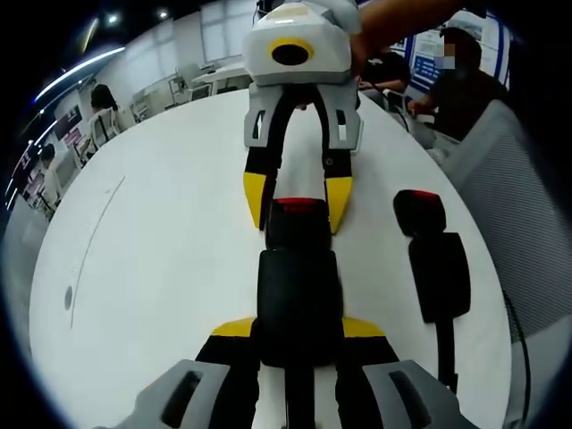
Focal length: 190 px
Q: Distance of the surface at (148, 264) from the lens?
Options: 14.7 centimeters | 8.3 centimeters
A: 14.7 centimeters
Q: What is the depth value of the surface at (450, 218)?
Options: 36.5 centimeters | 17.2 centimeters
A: 17.2 centimeters
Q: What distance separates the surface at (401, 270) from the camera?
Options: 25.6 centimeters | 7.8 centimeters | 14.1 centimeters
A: 14.1 centimeters
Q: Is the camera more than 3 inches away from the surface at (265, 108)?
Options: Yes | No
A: Yes
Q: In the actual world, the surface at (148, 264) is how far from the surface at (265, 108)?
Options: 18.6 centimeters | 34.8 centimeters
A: 18.6 centimeters
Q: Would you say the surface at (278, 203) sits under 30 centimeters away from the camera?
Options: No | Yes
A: Yes
